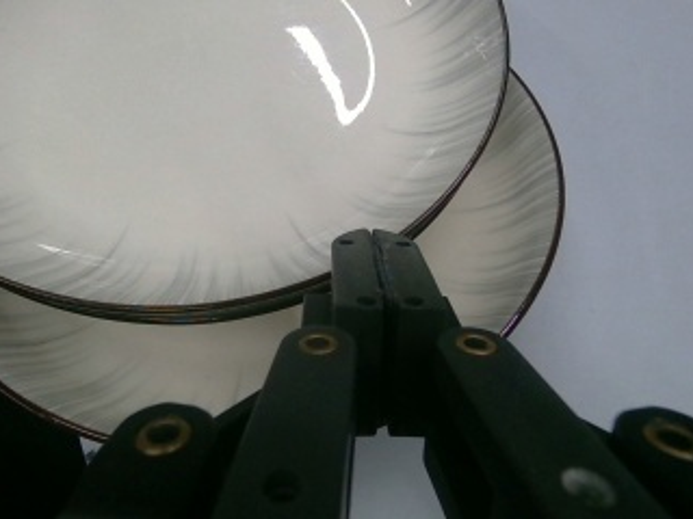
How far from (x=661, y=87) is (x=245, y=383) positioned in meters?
0.210

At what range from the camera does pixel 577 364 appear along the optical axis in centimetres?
13.6

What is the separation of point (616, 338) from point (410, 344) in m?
0.095

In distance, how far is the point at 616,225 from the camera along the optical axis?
0.163m

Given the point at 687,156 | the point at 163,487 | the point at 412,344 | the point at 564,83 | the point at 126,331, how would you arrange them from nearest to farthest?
the point at 163,487 → the point at 412,344 → the point at 126,331 → the point at 687,156 → the point at 564,83

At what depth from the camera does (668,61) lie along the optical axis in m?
0.213

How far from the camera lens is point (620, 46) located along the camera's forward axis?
219 millimetres

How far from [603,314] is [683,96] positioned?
120 mm

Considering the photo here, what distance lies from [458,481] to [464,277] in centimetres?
7.4

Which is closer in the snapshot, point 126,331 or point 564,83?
point 126,331

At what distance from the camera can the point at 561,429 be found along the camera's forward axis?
0.176 ft

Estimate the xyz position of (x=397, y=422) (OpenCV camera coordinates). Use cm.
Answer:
(0.9, 2.8, 8.0)

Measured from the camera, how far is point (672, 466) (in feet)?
0.176

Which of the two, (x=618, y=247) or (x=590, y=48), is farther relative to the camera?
(x=590, y=48)

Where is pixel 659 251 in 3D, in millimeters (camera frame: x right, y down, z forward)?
(103, -3, 158)

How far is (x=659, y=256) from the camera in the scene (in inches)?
6.17

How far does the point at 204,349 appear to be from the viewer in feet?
0.409
